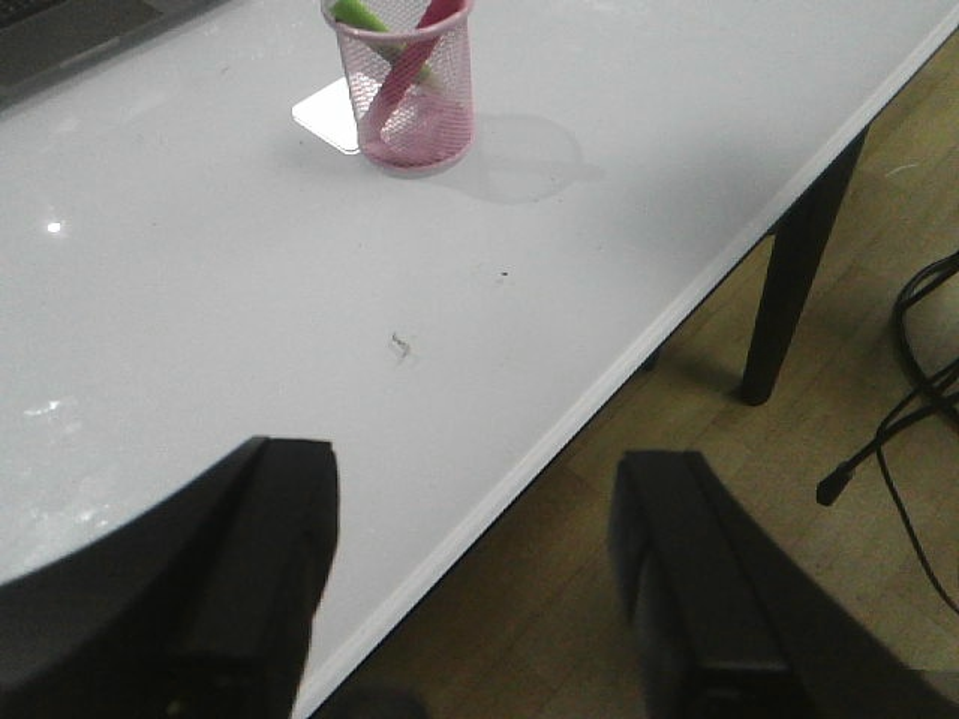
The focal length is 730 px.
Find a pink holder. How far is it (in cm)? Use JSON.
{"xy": [408, 74], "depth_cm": 42.4}
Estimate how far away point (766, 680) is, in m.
0.073
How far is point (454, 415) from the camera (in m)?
0.365
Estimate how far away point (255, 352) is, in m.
0.395
